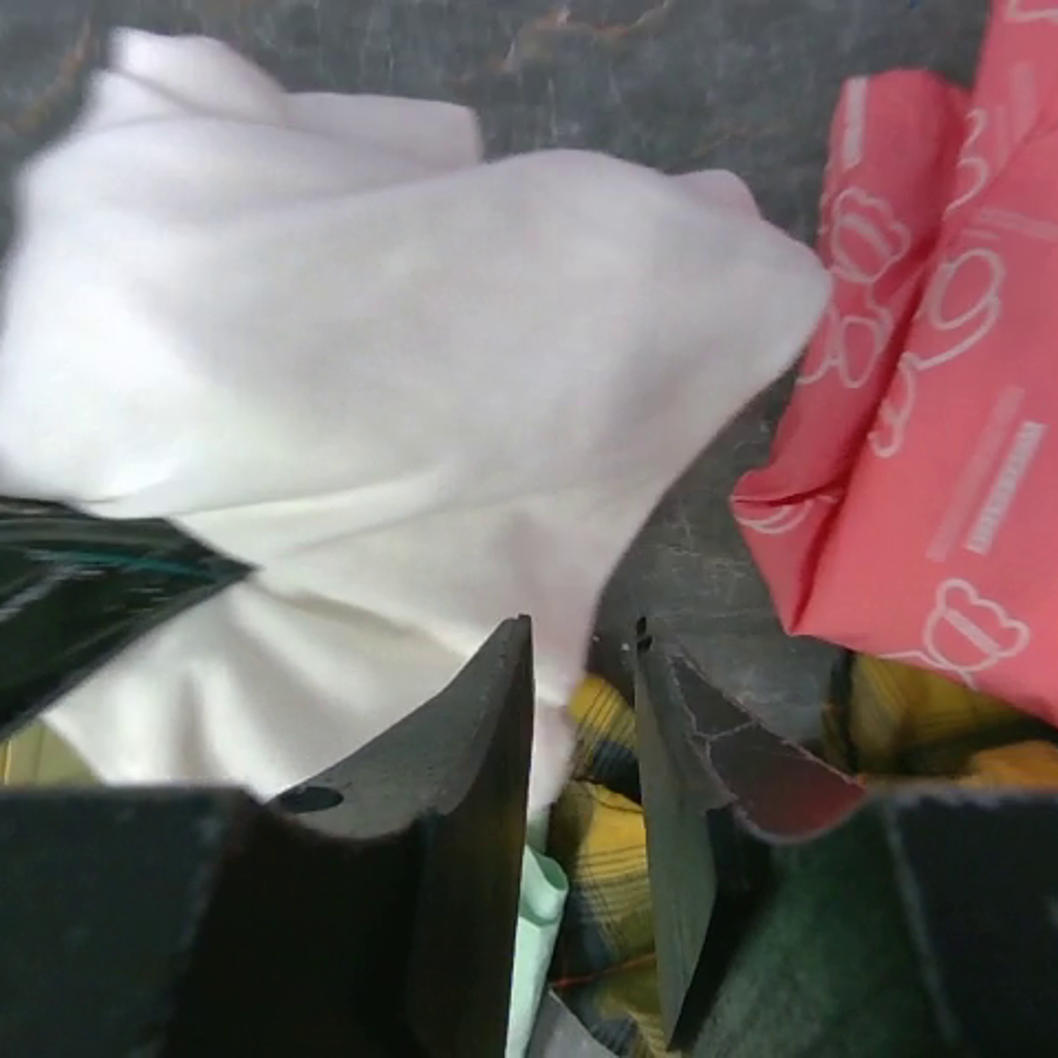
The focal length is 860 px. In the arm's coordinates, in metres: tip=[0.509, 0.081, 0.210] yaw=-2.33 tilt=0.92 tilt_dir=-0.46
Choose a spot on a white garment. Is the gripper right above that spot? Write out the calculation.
White garment: pixel (400, 369)
Where the gripper would land: (744, 572)
Error right in the image ≈ -0.034 m
Error up in the image ≈ 0.046 m
Image right, in the arm's axes = (cos(yaw), sin(yaw)) = (cos(-2.33), sin(-2.33)) = (-0.688, -0.725)
Image up, in the arm's axes = (-sin(yaw), cos(yaw)) = (0.725, -0.688)
Move = error right * image right + error up * image up = -0.034 * (-0.688, -0.725) + 0.046 * (0.725, -0.688) = (0.057, -0.007) m
Target = tip + move = (0.509, 0.081) + (0.057, -0.007) = (0.566, 0.074) m
Length of the move = sqrt(0.057^2 + (-0.007)^2) = 0.057 m
Lined up (within 0.02 m)? 0.057 >= 0.02, so no
